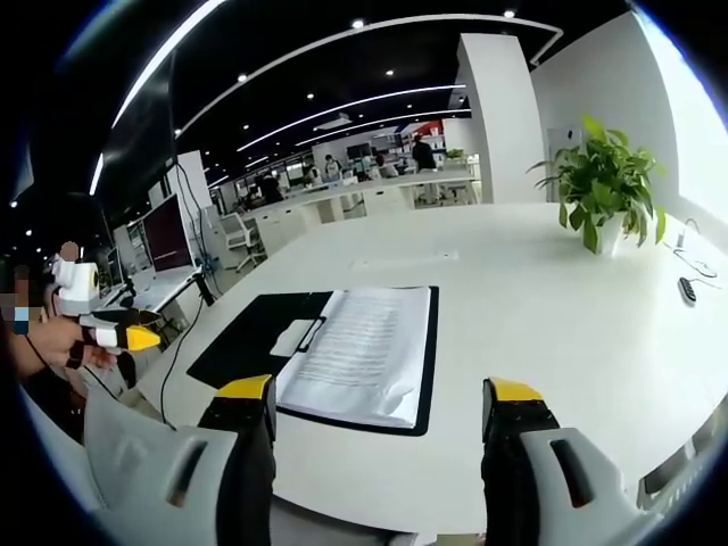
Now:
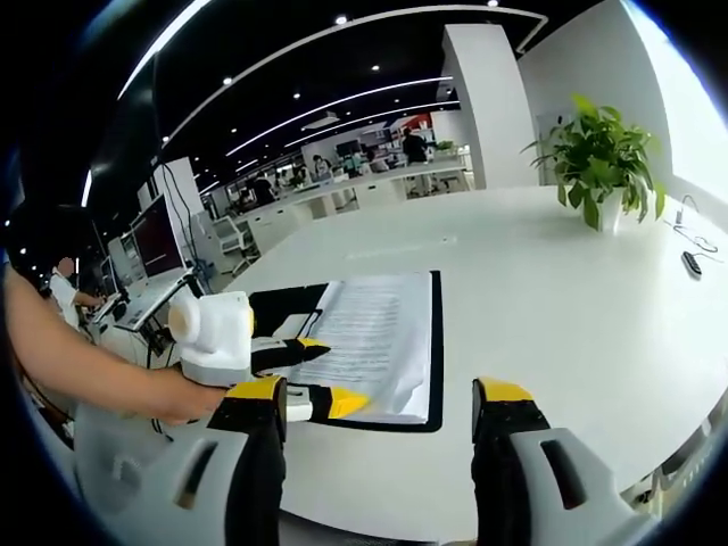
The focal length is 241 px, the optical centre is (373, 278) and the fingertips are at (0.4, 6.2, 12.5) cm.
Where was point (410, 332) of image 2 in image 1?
[405, 343]
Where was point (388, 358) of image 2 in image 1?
[384, 366]
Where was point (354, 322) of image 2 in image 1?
[354, 331]
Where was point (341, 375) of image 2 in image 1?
[340, 379]
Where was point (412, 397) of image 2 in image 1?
[402, 403]
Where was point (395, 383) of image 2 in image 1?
[387, 389]
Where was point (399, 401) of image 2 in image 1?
[389, 406]
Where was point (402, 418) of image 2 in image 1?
[391, 421]
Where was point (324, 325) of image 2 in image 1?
[327, 332]
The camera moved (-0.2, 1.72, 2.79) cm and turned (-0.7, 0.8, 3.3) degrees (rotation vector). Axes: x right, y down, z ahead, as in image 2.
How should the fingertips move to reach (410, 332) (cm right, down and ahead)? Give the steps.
In image 1: (405, 343)
Lens distortion: small
With the camera's turn undone = (405, 343) rotated by (0.7, -0.8, -3.3) degrees = (405, 338)
Disparity in y = 338 - 332 = 6 px, too small to triangulate
Depth by eye: about 31.9 cm
Right of the camera: about 4.9 cm
Down from the camera: about 7.4 cm
Offset = (right, down, depth) - fingertips = (4.9, 7.4, 31.9) - (0.4, 6.2, 12.5) = (4.5, 1.2, 19.4) cm
Is that point where the fingertips would close? no
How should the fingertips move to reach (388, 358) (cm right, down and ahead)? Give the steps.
In image 1: (384, 366)
Lens distortion: small
With the camera's turn undone = (384, 366) rotated by (0.7, -0.8, -3.3) degrees = (386, 362)
Disparity in y = 362 - 358 = 4 px, too small to triangulate
Depth by eye: about 28.4 cm
Right of the camera: about 1.8 cm
Down from the camera: about 9.9 cm
Offset = (right, down, depth) - fingertips = (1.8, 9.9, 28.4) - (0.4, 6.2, 12.5) = (1.4, 3.7, 15.9) cm
Is that point where the fingertips would close? no
